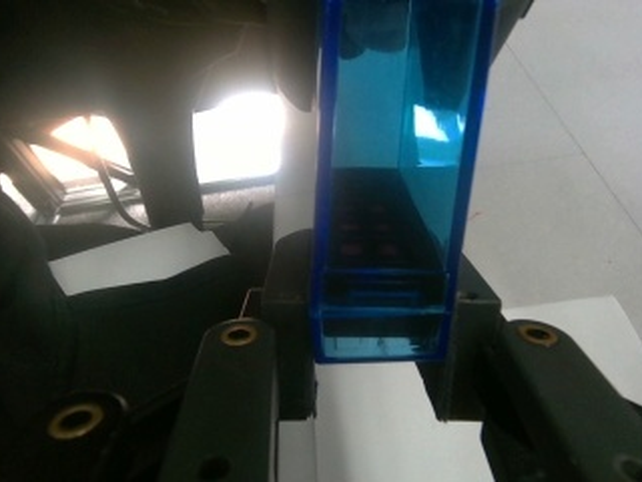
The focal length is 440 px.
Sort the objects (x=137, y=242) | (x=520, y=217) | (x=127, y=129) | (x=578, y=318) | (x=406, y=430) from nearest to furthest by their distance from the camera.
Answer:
(x=406, y=430)
(x=578, y=318)
(x=520, y=217)
(x=137, y=242)
(x=127, y=129)

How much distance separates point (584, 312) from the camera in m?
0.204

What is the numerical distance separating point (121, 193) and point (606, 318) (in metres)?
1.274

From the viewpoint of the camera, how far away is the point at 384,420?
0.612 feet

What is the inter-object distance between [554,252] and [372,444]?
0.449 ft

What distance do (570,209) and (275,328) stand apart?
0.224 metres

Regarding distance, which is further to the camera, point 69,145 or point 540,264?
point 69,145

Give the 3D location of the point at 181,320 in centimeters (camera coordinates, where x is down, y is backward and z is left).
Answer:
(4.4, -24.0, 7.7)

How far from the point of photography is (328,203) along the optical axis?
76 millimetres

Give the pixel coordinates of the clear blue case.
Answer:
(396, 181)

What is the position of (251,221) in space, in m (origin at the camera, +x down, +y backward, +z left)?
(-0.013, -0.301, 0.048)

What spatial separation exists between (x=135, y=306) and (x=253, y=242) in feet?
0.263

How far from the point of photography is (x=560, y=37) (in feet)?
1.175

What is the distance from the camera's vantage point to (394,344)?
0.262 ft

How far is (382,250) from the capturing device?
7.9cm

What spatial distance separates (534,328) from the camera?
75mm

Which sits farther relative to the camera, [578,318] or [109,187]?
[109,187]

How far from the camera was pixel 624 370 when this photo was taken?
0.184 metres
